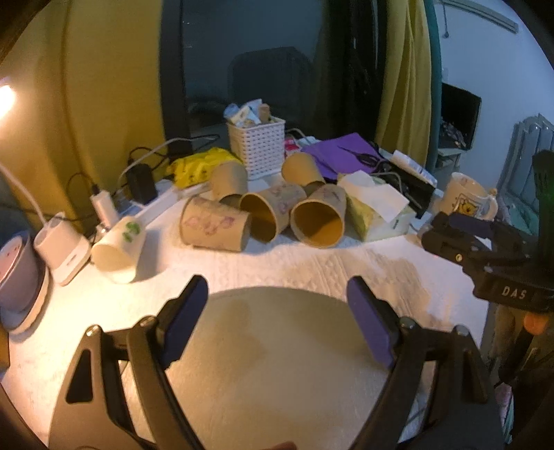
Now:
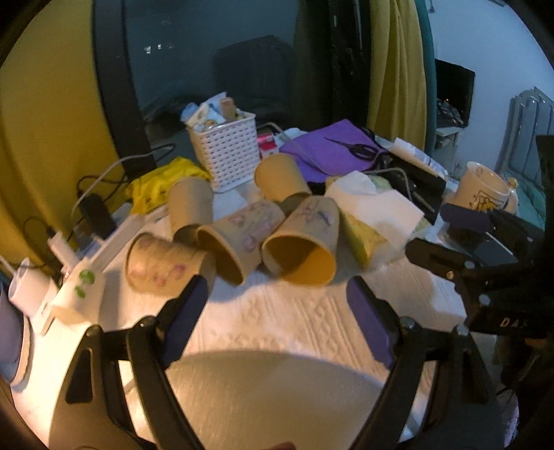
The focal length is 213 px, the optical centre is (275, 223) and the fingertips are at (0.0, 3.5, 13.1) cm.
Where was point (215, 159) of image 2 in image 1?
[250, 151]
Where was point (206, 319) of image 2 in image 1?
[240, 266]
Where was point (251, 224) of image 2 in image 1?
[284, 195]
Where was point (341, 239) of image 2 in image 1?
[347, 215]
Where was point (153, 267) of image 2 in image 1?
[206, 218]
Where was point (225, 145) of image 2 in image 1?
[260, 142]
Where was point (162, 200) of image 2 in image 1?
[202, 178]
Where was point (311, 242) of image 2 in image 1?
[330, 208]
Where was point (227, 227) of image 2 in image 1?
[267, 195]
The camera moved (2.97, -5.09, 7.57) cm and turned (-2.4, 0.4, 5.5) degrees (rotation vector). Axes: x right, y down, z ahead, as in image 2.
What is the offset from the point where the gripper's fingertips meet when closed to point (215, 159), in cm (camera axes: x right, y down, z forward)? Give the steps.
Match in image 1: (250, 151)
Lens distortion: too large to triangulate
Depth ~ 31.6 cm
Right of the camera ~ -9.4 cm
Down from the camera ~ -10.1 cm
From the fingertips = (right, down, depth) - fingertips = (-9.4, -10.1, 31.6) - (0.0, 3.5, 13.1) = (-9.4, -13.6, 18.5) cm
Between the fingers? no
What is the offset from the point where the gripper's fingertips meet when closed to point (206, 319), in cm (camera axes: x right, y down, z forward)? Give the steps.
Match in image 1: (240, 266)
Lens distortion: too large to triangulate
Depth ~ 19.2 cm
Right of the camera ~ -7.0 cm
Down from the camera ~ 9.8 cm
From the fingertips = (right, down, depth) - fingertips = (-7.0, 9.8, 19.2) - (0.0, 3.5, 13.1) = (-7.0, 6.3, 6.1) cm
Between the fingers? no
